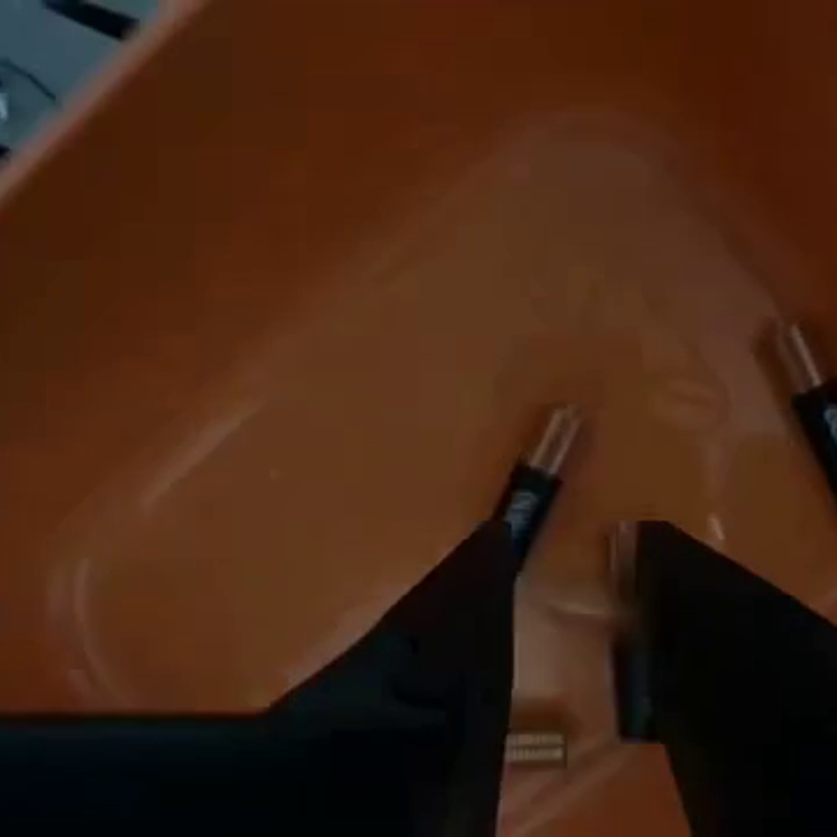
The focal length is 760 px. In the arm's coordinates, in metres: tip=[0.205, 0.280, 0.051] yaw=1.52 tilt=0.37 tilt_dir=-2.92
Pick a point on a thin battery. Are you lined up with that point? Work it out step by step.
Thin battery: at (531, 489)
Where the gripper would land: (572, 519)
Error right in the picture: about -0.007 m
Error up in the picture: about 0.007 m
Picture right, in the arm's axes = (cos(yaw), sin(yaw)) = (cos(1.52), sin(1.52)) = (0.051, 0.999)
Picture up, in the arm's axes = (-sin(yaw), cos(yaw)) = (-0.999, 0.051)
Move = error right * picture right + error up * picture up = -0.007 * (0.051, 0.999) + 0.007 * (-0.999, 0.051) = (-0.007, -0.007) m
Target = tip + move = (0.205, 0.280) + (-0.007, -0.007) = (0.198, 0.273) m
Length of the move = sqrt((-0.007)^2 + (-0.007)^2) = 0.010 m
Lined up (within 0.02 m)? 0.010 < 0.02, so yes
